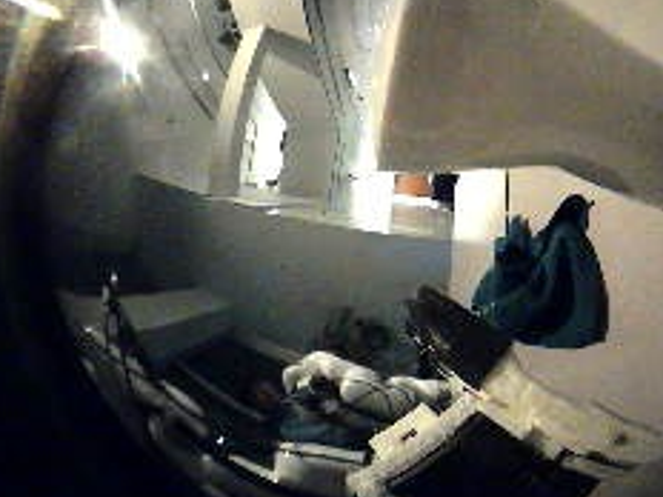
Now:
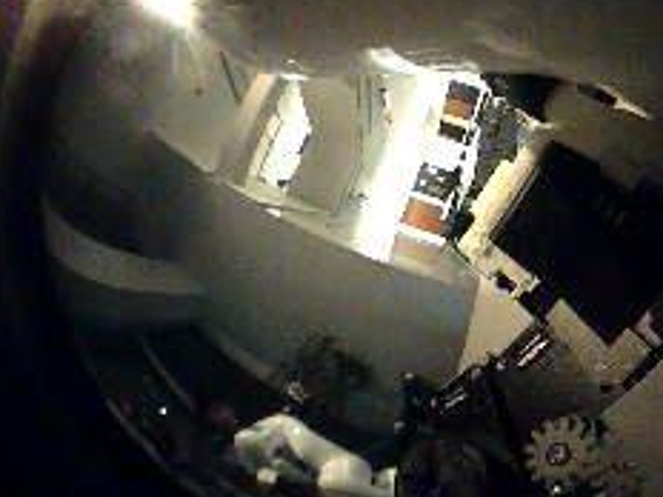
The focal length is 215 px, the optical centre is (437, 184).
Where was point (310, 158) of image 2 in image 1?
[292, 153]
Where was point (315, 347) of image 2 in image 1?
[338, 321]
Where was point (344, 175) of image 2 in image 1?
[328, 161]
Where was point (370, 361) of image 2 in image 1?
[388, 322]
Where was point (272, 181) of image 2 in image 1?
[262, 183]
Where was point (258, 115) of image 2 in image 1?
[235, 127]
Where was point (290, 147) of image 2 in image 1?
[270, 147]
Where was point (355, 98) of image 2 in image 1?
[322, 86]
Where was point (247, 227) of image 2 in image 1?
[250, 233]
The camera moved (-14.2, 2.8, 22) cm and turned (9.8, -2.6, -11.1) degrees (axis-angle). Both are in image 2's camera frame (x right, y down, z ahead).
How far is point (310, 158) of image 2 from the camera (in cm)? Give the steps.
In image 1: (292, 153)
Lens distortion: too large to triangulate
Depth by eye ≈ 381.7 cm
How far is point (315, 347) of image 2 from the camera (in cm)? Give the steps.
In image 1: (338, 321)
Lens distortion: too large to triangulate
Depth by eye ≈ 158.8 cm
